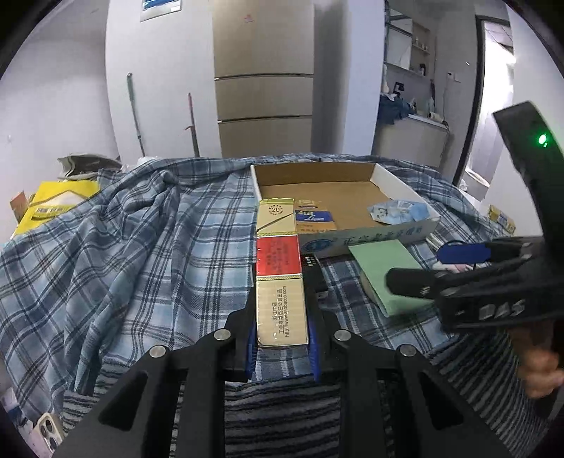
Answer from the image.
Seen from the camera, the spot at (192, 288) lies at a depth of 20.1 centimeters.
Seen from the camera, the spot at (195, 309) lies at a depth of 18.4 centimeters.
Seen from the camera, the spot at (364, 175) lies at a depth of 38.7 centimeters.
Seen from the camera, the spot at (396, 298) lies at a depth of 16.0 centimeters.
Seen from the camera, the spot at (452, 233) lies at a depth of 28.0 centimeters.
